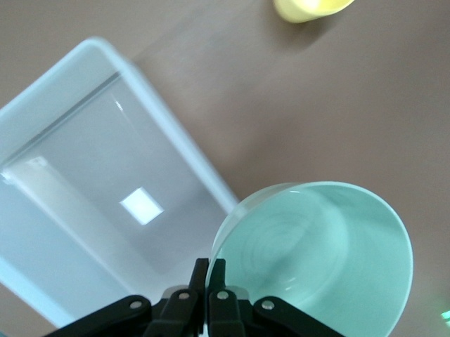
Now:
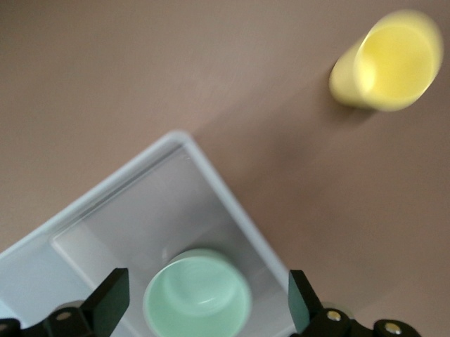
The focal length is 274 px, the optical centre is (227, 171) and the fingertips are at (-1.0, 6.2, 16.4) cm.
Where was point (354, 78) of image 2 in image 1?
out of view
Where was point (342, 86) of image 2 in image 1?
[284, 5]
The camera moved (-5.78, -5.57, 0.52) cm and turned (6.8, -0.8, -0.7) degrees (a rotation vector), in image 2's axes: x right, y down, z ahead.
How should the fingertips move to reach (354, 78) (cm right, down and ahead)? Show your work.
Match in image 1: out of view, so can't triangulate
Depth by eye ≈ 26.5 cm
Right of the camera ≈ 12.5 cm
Down from the camera ≈ -9.1 cm
From the fingertips = (right, down, depth) - fingertips = (12.5, -9.1, 26.5) - (-1.0, 6.2, 16.4) = (13.5, -15.3, 10.1) cm
Between the fingers? no
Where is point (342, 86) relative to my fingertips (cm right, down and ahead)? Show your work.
Match in image 1: (284, 5)
Lens distortion: small
Corrected for the turn = (284, 5) rotated by (-6.8, 0.8, 0.7) degrees = (286, 47)
Parallax in x = 286 - 342 = -56 px
Pixels from centre = 286 - 227 = 59 px
Depth = (focal length · move right - pixels from centre · move ahead) / parallax = (274 · (-5.78) - 59 · 0.52) / (-56) = (-1583.72 - 30.68) / (-56) = -1614.4 / (-56) = 28.8 cm
Right of the camera ≈ 12.2 cm
Down from the camera ≈ -9.1 cm
From the fingertips = (right, down, depth) - fingertips = (12.2, -9.1, 28.8) - (-1.0, 6.2, 16.4) = (13.2, -15.3, 12.4) cm
Between the fingers? no
